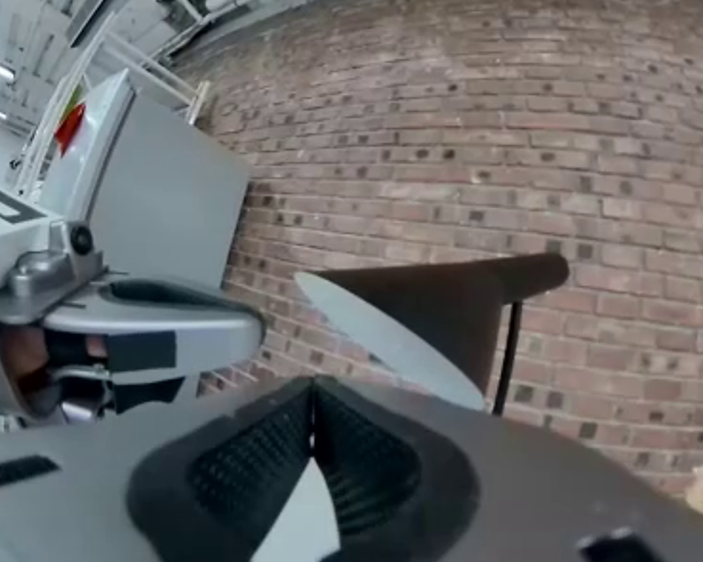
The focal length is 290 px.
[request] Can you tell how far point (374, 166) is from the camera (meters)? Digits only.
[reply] 0.846
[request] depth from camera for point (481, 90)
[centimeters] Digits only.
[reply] 73.7
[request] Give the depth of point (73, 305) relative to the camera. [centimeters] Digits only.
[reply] 11.5
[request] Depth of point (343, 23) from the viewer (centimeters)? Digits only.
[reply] 96.8
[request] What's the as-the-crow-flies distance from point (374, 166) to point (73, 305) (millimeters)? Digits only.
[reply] 850
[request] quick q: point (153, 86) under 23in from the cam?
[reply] No
